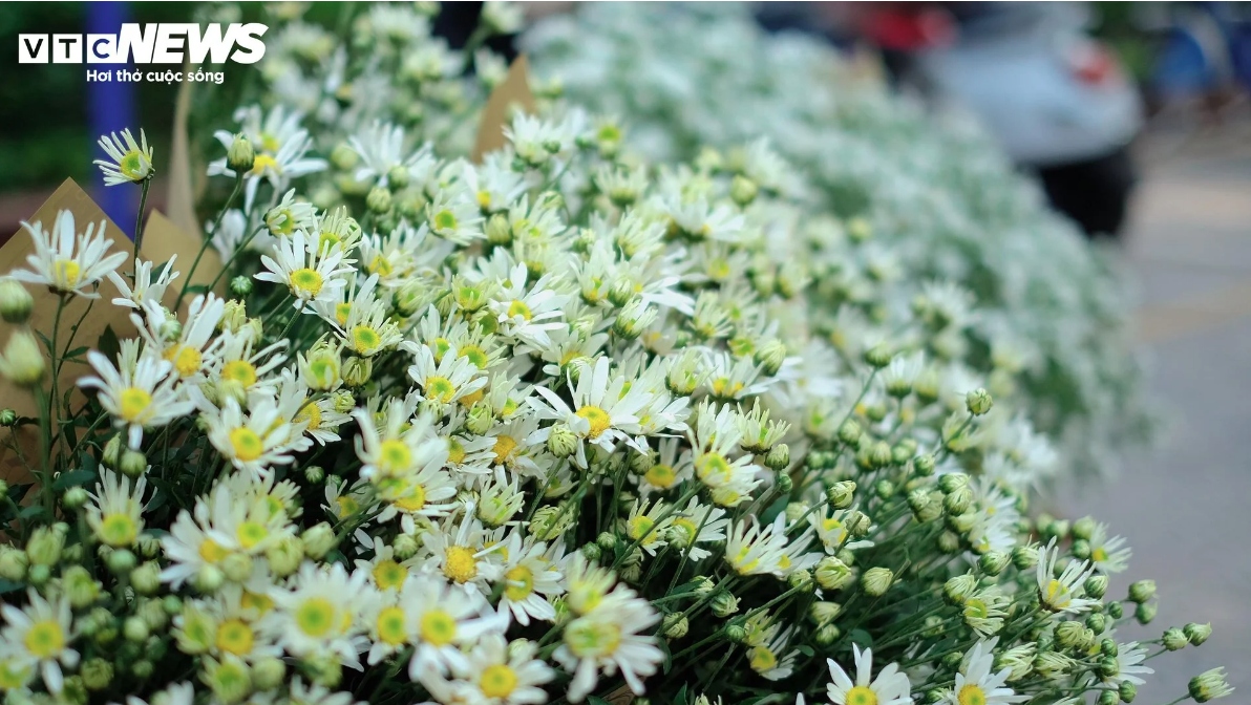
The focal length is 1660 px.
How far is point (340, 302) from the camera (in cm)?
50.0
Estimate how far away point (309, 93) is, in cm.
72.5
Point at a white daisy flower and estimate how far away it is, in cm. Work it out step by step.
Location: (69, 256)
Edges: (8, 273), (125, 258)
Span in the image = √((125 − 8)² + (273 − 258)²) = 118 px
Physical span ≈ 3.5 cm
Distance from the camera = focal length × physical span / span in the image = 1660 × 3.5 / 118 = 49.2 cm
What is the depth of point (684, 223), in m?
0.606
